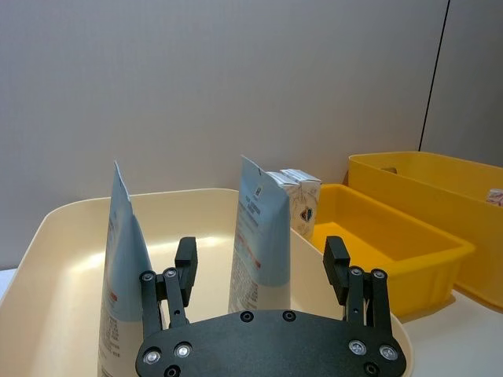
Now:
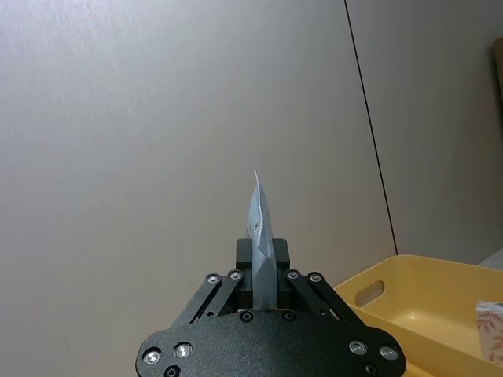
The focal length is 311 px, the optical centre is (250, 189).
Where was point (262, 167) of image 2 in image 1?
out of view
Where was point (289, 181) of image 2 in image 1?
[347, 24]
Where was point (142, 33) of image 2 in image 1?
out of view
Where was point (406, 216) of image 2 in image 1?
[442, 117]
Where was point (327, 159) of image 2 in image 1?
[392, 18]
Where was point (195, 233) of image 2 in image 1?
[240, 36]
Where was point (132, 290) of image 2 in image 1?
[165, 69]
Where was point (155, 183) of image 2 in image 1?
out of view
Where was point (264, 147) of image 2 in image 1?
out of view
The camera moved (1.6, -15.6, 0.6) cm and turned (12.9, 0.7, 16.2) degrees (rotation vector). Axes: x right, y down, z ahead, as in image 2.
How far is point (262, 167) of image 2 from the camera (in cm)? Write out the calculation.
Same point in image 1: out of view, so can't triangulate
Depth by eye: about 47.9 cm
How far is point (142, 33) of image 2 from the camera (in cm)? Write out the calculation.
Same point in image 1: out of view, so can't triangulate
Depth by eye: about 40.2 cm
